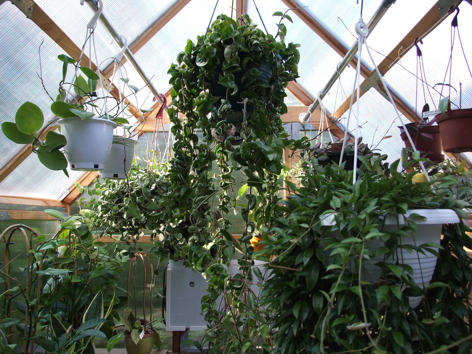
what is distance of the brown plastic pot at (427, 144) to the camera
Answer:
1.36 meters or so.
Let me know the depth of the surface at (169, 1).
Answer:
Roughly 1.98 meters from the viewpoint.
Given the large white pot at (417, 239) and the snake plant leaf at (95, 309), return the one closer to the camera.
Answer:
That's the large white pot.
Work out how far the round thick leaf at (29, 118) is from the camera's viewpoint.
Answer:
It's 0.92 meters away.
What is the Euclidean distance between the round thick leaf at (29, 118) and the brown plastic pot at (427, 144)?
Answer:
Best guess: 1.30 meters.
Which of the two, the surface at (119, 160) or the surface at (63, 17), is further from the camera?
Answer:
The surface at (63, 17), it's more distant.
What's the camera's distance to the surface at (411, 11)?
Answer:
It's roughly 1.56 meters from the lens.
